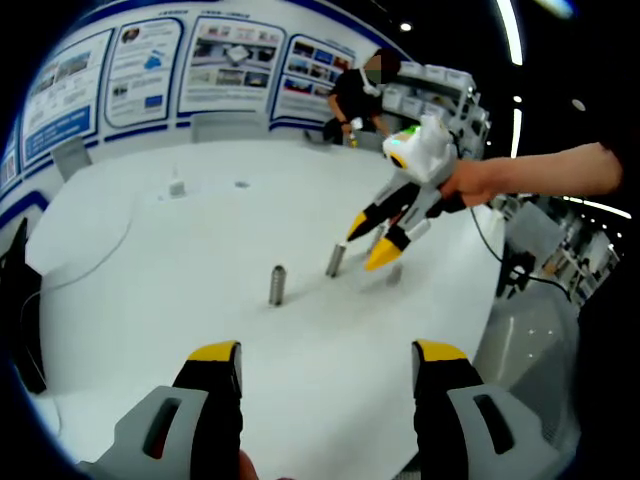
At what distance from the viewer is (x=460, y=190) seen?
0.233 m

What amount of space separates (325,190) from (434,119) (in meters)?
0.424

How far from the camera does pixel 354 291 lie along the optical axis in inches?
11.80

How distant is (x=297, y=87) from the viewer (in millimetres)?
1882

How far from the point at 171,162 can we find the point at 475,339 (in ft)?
3.046

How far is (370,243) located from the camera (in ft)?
1.357

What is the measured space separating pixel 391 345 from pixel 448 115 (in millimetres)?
2787

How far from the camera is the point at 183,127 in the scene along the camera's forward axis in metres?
1.445

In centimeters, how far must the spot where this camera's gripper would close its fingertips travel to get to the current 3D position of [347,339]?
13.1

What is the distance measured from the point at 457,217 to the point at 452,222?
11.7 centimetres

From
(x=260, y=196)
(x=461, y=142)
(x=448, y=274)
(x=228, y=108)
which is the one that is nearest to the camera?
(x=448, y=274)

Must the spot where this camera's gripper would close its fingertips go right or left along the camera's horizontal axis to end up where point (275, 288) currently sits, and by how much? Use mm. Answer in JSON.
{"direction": "left", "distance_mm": 57}

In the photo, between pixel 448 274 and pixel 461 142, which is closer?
pixel 448 274

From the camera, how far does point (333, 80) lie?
6.737 ft

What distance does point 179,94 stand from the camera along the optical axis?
120.1 cm

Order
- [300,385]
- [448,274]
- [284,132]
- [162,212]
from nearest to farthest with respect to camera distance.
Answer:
[300,385] < [162,212] < [448,274] < [284,132]

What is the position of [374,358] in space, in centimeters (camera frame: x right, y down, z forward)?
(5.9, 13.2, 21.7)

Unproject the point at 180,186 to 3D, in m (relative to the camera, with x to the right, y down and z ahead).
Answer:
(-0.306, -0.125, 0.368)

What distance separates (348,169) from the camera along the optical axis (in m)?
0.847

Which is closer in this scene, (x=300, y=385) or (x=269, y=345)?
(x=300, y=385)

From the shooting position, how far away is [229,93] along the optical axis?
1512 mm

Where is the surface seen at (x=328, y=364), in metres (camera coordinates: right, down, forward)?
(0.005, 0.127, 0.202)

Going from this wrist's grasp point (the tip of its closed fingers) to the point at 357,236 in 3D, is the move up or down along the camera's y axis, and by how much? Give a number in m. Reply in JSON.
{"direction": "up", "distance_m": 0.071}

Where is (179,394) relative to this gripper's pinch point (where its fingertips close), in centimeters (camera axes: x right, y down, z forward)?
(-5.0, -1.0, -7.2)

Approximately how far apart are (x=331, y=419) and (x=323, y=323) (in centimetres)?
11.7

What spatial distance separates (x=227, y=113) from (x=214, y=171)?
1.737 ft

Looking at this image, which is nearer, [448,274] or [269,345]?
[269,345]
